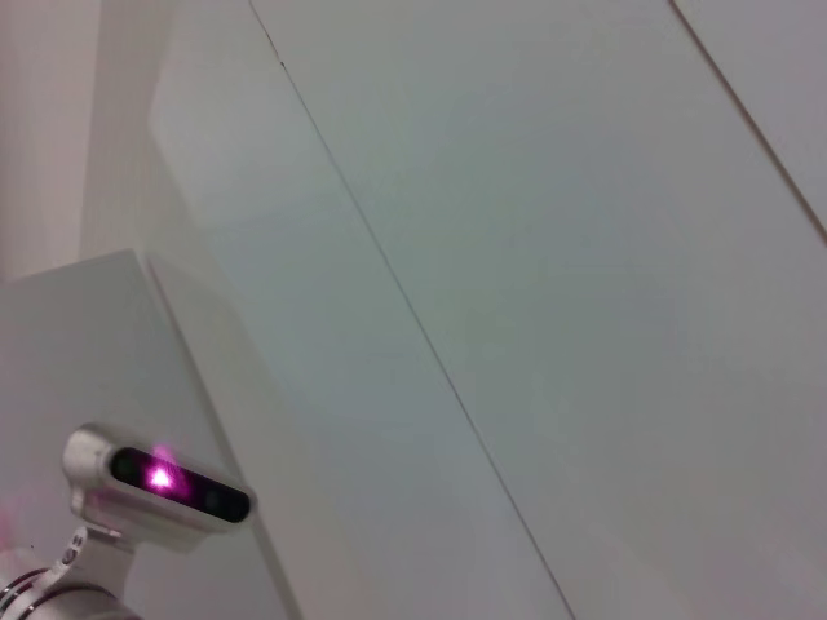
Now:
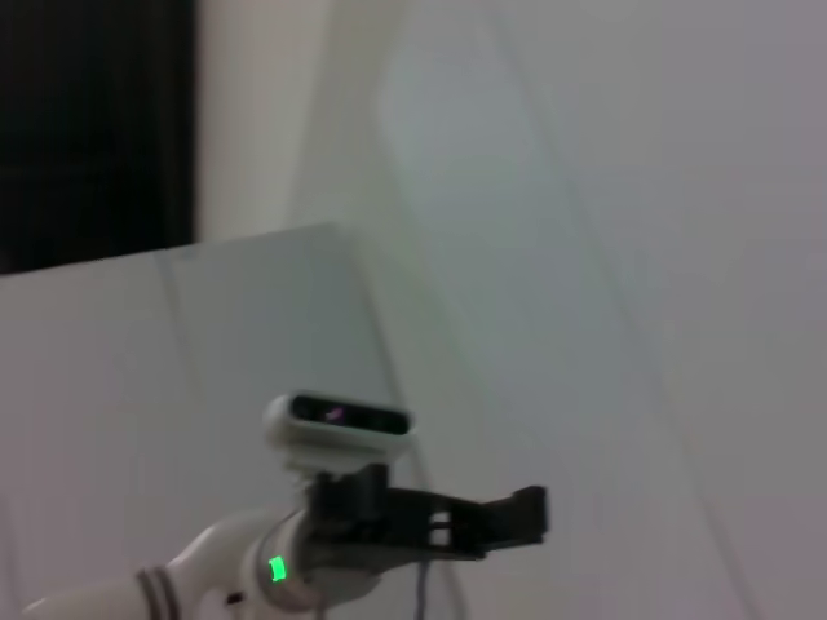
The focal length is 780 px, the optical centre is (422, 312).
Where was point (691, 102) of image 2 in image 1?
[423, 104]
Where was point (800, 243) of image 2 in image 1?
[541, 235]
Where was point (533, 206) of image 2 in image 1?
[299, 224]
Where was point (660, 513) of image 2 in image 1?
[467, 521]
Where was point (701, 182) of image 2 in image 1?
[445, 184]
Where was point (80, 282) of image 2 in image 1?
out of view
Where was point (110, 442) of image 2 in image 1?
out of view
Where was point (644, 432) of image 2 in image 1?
[439, 441]
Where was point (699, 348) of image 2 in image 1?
[473, 350]
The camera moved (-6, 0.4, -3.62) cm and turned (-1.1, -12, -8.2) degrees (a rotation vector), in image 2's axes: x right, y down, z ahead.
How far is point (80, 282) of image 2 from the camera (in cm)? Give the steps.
Same point in image 1: out of view, so can't triangulate
Depth by eye ~ 153.3 cm
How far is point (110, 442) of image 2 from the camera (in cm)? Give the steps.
Same point in image 1: out of view, so can't triangulate
Depth by eye ~ 145.6 cm
